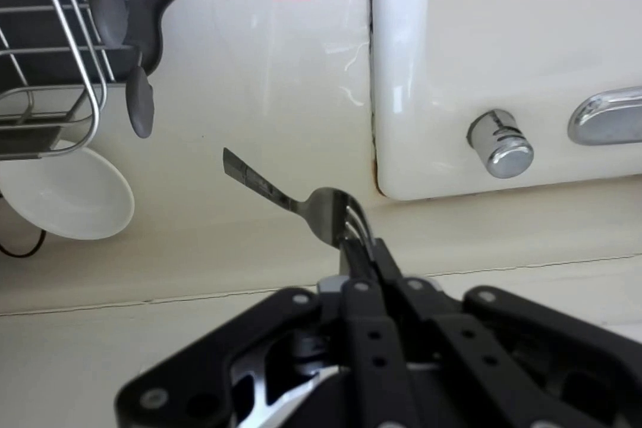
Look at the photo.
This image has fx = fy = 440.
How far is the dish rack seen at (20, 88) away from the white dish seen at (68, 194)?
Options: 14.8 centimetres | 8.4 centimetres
14.8 centimetres
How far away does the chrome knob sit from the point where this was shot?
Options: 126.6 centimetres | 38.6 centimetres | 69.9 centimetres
38.6 centimetres
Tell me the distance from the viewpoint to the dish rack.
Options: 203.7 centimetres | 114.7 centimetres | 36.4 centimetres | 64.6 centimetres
36.4 centimetres
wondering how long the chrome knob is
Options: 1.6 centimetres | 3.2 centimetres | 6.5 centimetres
6.5 centimetres
